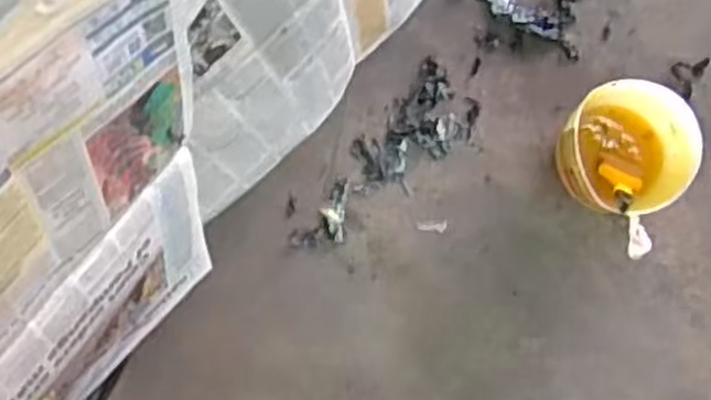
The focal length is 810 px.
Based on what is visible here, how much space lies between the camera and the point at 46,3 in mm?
502

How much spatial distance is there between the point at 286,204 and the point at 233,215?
7.6 cm

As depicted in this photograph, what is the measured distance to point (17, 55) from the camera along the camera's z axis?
1.662 feet

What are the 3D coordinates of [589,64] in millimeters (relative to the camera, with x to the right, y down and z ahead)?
(337, -195, 1141)

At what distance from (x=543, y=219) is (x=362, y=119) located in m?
0.298

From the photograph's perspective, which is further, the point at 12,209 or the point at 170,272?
the point at 170,272

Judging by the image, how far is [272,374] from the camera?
1181 millimetres

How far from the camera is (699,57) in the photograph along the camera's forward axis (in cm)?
112.2

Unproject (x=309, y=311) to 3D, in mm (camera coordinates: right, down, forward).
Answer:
(-63, 160, 1178)

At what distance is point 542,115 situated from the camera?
3.790ft

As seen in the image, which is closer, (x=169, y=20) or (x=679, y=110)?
(x=169, y=20)

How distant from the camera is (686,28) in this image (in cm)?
112.7

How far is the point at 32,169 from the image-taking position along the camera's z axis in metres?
0.586

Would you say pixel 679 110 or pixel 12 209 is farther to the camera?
pixel 679 110

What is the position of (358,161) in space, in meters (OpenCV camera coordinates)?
(0.008, -0.055, 1.172)

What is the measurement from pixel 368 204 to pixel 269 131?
0.296 metres

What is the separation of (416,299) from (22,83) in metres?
0.736

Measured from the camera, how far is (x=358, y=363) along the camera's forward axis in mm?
1169

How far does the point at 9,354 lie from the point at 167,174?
0.669 ft

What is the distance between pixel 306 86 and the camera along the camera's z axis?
896 millimetres

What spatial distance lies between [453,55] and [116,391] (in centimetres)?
67.6
